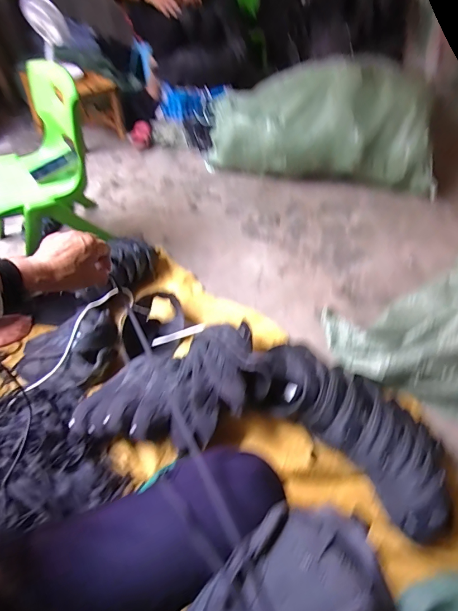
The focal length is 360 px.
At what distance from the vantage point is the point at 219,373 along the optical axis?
31.40 inches

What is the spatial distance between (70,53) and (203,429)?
184.6 centimetres

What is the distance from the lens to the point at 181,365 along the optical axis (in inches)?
31.88

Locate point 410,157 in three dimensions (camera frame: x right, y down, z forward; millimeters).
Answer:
(707, -577, 1416)

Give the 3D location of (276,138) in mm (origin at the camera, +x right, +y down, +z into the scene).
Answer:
(187, -658, 1437)

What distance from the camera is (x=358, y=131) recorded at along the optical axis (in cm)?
136.2

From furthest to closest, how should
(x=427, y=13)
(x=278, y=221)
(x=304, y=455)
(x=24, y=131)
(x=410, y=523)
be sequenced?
(x=427, y=13), (x=24, y=131), (x=278, y=221), (x=304, y=455), (x=410, y=523)

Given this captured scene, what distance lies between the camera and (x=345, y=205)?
1.452m

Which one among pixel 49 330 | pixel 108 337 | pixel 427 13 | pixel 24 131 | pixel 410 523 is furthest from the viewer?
pixel 427 13

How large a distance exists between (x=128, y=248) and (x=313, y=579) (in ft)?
3.198

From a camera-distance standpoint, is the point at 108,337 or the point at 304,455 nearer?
the point at 304,455

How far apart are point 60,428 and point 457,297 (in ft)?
3.467

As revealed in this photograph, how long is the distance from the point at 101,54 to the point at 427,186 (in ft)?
5.549

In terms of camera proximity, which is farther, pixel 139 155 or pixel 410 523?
pixel 139 155

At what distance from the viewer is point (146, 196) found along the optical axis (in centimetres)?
145.3

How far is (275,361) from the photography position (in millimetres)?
863

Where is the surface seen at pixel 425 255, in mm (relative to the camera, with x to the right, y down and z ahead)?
(692, -176, 1276)

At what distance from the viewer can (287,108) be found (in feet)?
4.558

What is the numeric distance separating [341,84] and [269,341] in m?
1.091

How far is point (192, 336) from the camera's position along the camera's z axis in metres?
0.983

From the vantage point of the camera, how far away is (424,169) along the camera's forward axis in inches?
56.33

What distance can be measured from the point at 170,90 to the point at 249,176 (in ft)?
2.243
